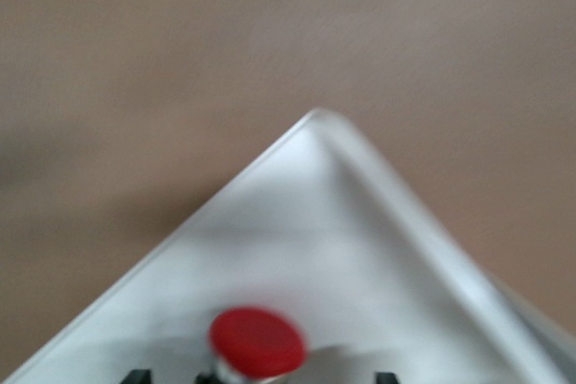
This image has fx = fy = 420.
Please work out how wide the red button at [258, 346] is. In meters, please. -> about 0.048 m
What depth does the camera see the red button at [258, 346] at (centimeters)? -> about 20.3 cm
